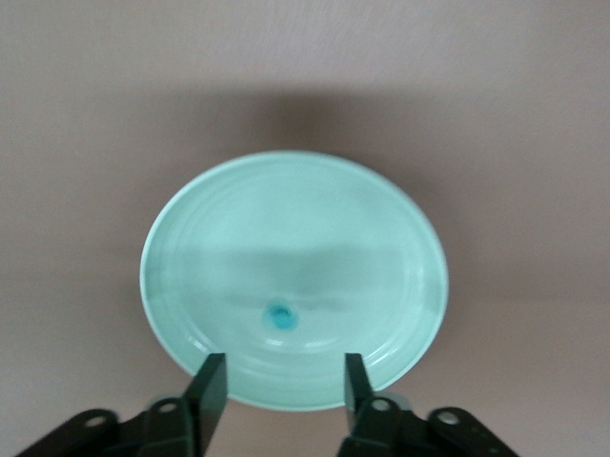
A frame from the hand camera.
- For the point at column 150, row 284 and the point at column 432, row 89, which is farther from the camera?
= point at column 150, row 284
- For this image, determine the depth of the point at column 247, row 250. Measure in inches. No need to be exact. Just the number.
= 10
- Can you tell how far the point at column 439, row 289 is from the camera, in inches? No need to be exact. Just the number.
= 9
- What's the z-distance of the point at column 189, row 347 from the camera, in inches? No need to be exact. Just the number.
= 11
- The point at column 269, row 254: less than 22 inches from camera?
= yes
